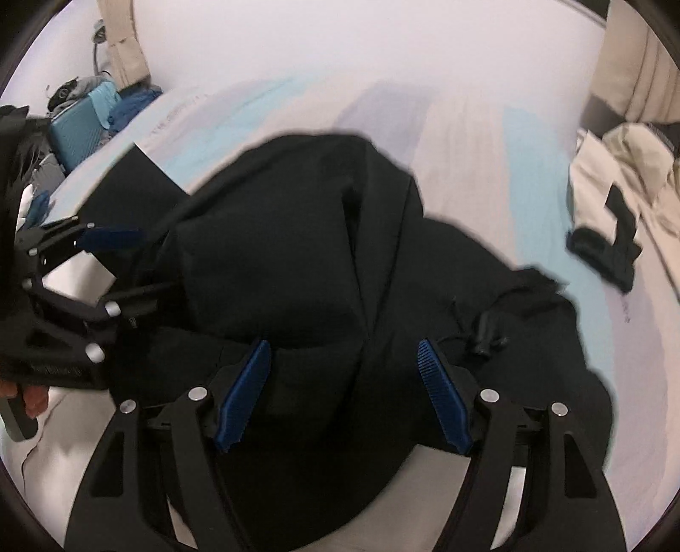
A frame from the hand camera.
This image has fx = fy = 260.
### How much distance lies between the drawcord toggle at [486, 336] and the spot at pixel [326, 234], point to point?
(1) 216 mm
(2) 48 mm
(3) 23 mm
(4) 102 mm
4

### is the drawcord toggle at [486, 336] further away than 200 mm from cam
(1) No
(2) Yes
1

### I'd like to know which is nearer the camera: the spot at pixel [208, 159] or the spot at pixel [326, 234].
(1) the spot at pixel [208, 159]
(2) the spot at pixel [326, 234]
2

### Which object, the spot at pixel [161, 104] or the spot at pixel [429, 293], has more distance to the camera?
(1) the spot at pixel [429, 293]
(2) the spot at pixel [161, 104]
2

### What is the true 3D distance from the spot at pixel [161, 104] to the spot at pixel [429, 293]?
(1) 1038 mm
(2) 528 mm
(3) 2041 mm
1

### camera to the spot at pixel [276, 308] distance pls
(1) 120 mm
(2) 183 mm
1

### Tell me how far into the scene the spot at pixel [165, 105] sits, measured from the camera.
(1) 578 mm
(2) 335 mm
1

